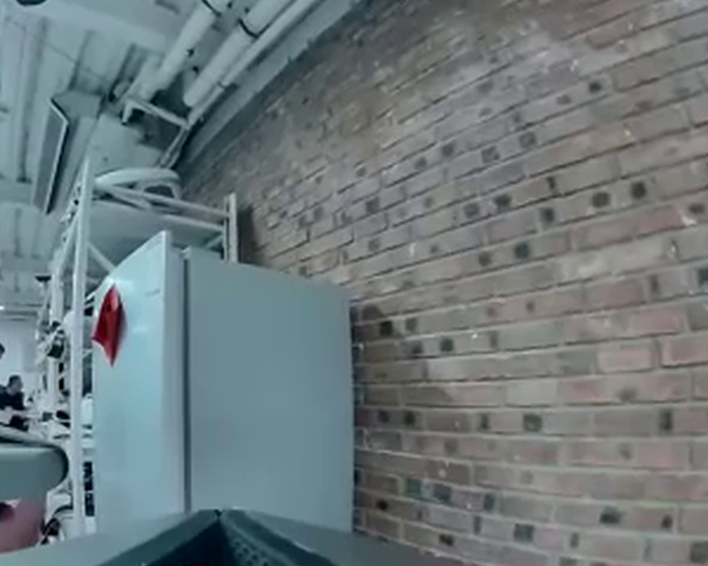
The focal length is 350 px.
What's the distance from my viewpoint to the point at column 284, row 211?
I'd estimate 4.4ft.

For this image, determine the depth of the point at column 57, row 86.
I'd say 4.8ft.

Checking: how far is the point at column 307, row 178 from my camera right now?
I'd estimate 4.2ft.

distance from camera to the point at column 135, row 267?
Looks like 2.1ft.

